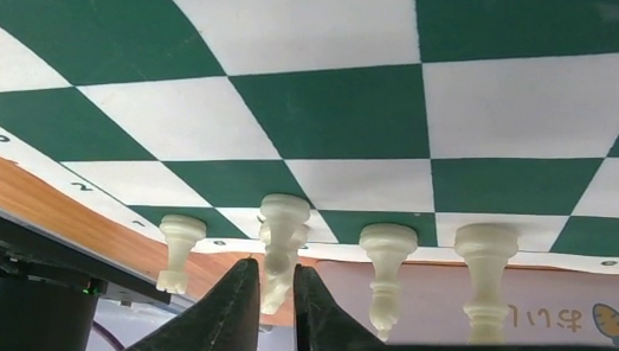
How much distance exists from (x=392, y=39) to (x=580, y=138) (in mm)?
49

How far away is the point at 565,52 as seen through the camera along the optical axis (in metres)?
0.08

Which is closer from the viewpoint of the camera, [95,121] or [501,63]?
[501,63]

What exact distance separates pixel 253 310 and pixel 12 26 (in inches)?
3.35

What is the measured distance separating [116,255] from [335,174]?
0.640ft

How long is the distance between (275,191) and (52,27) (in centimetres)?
8.0

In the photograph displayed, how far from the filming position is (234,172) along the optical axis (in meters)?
0.14

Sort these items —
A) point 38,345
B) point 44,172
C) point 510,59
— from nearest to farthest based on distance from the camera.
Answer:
1. point 510,59
2. point 44,172
3. point 38,345

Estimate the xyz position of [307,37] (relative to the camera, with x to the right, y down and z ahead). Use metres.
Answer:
(0.000, -0.023, 0.087)

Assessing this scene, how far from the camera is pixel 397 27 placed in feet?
0.27

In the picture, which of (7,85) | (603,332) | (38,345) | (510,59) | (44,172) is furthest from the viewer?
(38,345)

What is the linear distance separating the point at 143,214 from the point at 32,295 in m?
0.14

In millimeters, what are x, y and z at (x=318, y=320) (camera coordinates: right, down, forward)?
(2, 27, 94)

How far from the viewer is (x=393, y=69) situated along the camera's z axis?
0.303 ft

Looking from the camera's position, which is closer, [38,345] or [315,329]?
[315,329]

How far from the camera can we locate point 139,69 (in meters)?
0.10

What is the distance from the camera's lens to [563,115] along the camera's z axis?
3.90 inches

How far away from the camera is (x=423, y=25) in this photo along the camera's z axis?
0.08m

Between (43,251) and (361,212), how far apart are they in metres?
0.20

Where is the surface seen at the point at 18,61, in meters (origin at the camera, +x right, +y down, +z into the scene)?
(-0.060, -0.023, 0.104)

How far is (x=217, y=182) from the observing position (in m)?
0.15

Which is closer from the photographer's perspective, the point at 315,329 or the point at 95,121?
the point at 315,329

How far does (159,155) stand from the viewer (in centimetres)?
14.0
